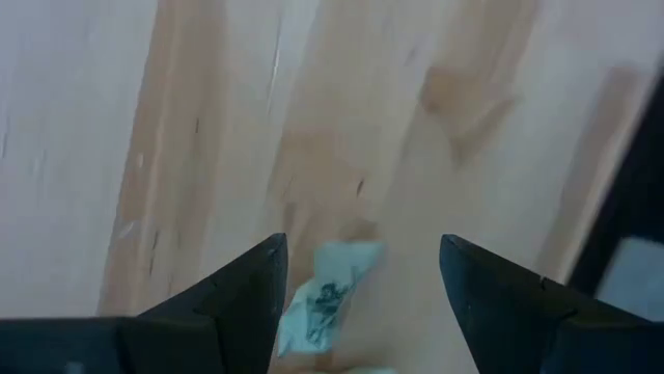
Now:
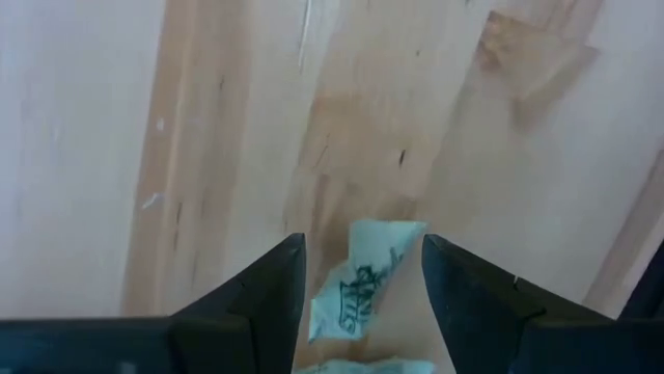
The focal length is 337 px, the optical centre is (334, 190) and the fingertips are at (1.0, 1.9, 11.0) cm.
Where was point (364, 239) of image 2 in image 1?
[328, 259]
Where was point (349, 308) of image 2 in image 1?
[315, 323]
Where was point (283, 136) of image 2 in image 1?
[254, 169]
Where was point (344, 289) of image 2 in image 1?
[310, 306]
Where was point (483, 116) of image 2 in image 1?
[427, 151]
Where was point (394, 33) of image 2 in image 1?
[349, 80]
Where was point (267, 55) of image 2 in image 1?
[239, 98]
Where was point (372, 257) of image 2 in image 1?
[335, 275]
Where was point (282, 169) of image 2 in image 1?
[253, 199]
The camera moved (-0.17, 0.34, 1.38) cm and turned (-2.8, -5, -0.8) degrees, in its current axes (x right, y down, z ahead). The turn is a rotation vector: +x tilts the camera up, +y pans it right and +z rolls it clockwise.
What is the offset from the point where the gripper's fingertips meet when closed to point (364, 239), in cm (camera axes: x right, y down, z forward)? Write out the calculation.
Match in image 1: (328, 259)
Lens distortion: small
With the camera's turn undone = (328, 259) rotated by (2.8, 5, 0.8) degrees = (357, 242)
Parallax in x = 357 - 364 = -7 px, too small to triangulate
Depth ≈ 11.3 cm
Right of the camera = (x - centre x) * depth / focal length = (364 - 334) * 11.3 / 337 = 1.0 cm
Down from the camera = (y - centre y) * depth / focal length = (239 - 190) * 11.3 / 337 = 1.6 cm
From the fingertips = (right, down, depth) - fingertips = (1.0, 1.6, 11.3) - (1.0, 1.9, 11.0) = (0.0, -0.3, 0.3) cm
Between the fingers? yes
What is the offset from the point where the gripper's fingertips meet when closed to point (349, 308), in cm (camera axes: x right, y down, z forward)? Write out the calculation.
Match in image 1: (315, 323)
Lens distortion: small
With the camera's turn undone = (315, 323) rotated by (2.8, 5, 0.8) degrees = (343, 304)
Parallax in x = 343 - 349 = -6 px, too small to triangulate
Depth ≈ 11.3 cm
Right of the camera = (x - centre x) * depth / focal length = (349 - 334) * 11.3 / 337 = 0.5 cm
Down from the camera = (y - centre y) * depth / focal length = (308 - 190) * 11.3 / 337 = 4.0 cm
From the fingertips = (right, down, depth) - fingertips = (0.5, 4.0, 11.3) - (1.0, 1.9, 11.0) = (-0.5, 2.1, 0.3) cm
Between the fingers? no
